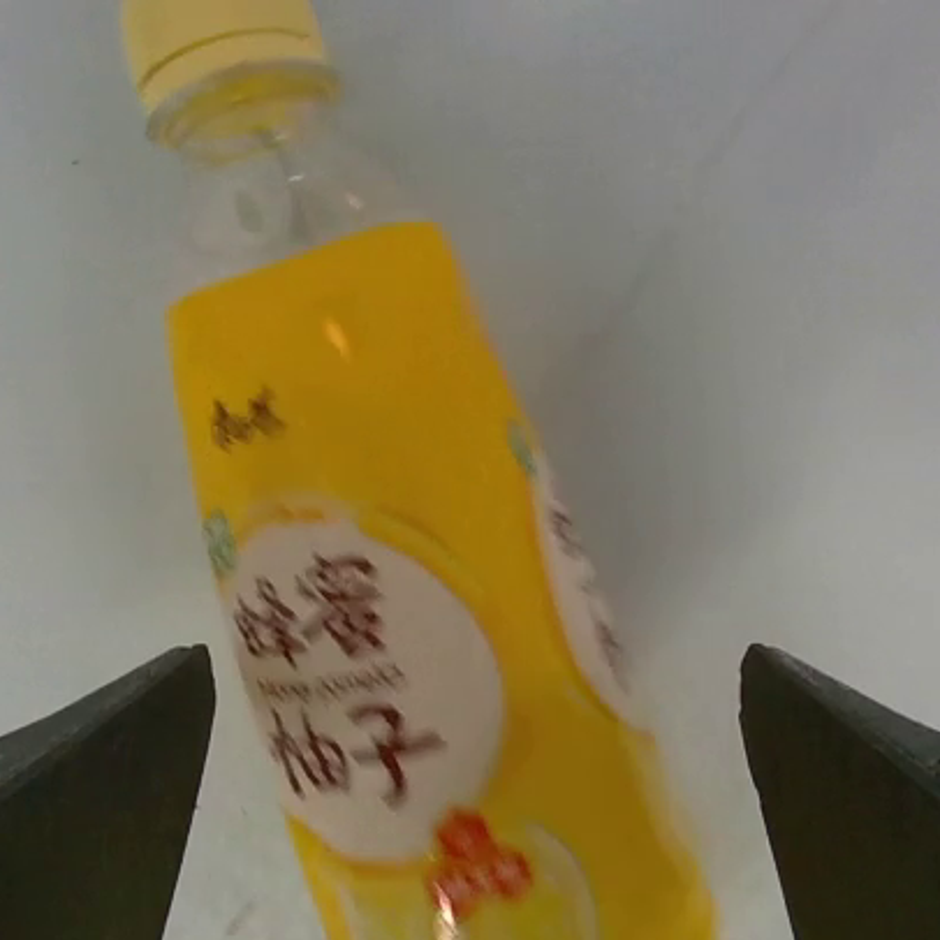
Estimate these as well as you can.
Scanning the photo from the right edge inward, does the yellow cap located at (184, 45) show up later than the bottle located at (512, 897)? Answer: Yes
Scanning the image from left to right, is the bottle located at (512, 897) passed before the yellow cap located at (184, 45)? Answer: No
